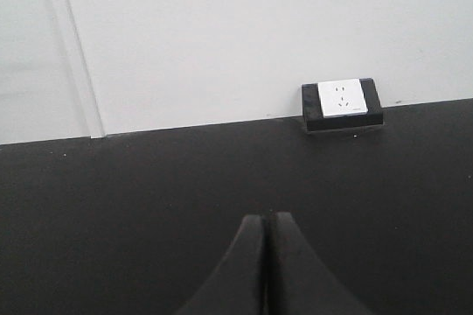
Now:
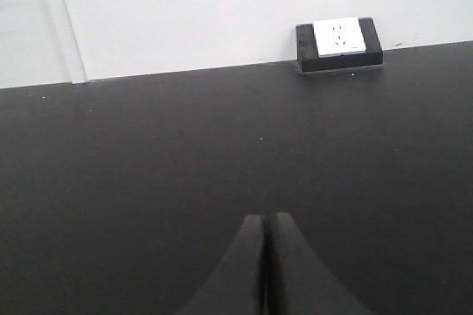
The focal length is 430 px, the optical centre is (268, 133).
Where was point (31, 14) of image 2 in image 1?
[55, 75]
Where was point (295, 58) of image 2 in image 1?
[300, 114]
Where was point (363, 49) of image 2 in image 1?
[364, 110]
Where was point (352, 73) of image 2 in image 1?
[355, 135]
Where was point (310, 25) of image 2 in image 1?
[315, 86]
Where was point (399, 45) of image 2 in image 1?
[398, 102]
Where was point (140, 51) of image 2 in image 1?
[155, 107]
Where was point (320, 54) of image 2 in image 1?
[324, 115]
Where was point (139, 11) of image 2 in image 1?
[155, 72]
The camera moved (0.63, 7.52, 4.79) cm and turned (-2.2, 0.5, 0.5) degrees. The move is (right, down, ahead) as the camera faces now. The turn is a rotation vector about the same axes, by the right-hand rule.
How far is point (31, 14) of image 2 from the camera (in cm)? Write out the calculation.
Match in image 1: (55, 75)
Lens distortion: small
Without the rotation = (55, 75) rotated by (2.2, -0.5, -0.5) degrees = (48, 60)
Disparity in y = 60 - 14 = 46 px
Pixels from centre = 60 - 133 = -73 px
Depth = (focal length * move down - pixels from centre * move ahead) / disparity = (430 * 7.52 - (-73) * 4.79) / 46 = (3233.6 - (-349.67)) / 46 = 3583.27 / 46 = 77.9 cm
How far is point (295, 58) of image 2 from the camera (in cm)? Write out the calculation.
Match in image 1: (300, 114)
Lens distortion: small
Without the rotation = (300, 114) rotated by (2.2, -0.5, -0.5) degrees = (296, 97)
Disparity in y = 97 - 58 = 39 px
Pixels from centre = 97 - 133 = -36 px
Depth = (focal length * move down - pixels from centre * move ahead) / disparity = (430 * 7.52 - (-36) * 4.79) / 39 = (3233.6 - (-172.44)) / 39 = 3406.04 / 39 = 87.3 cm
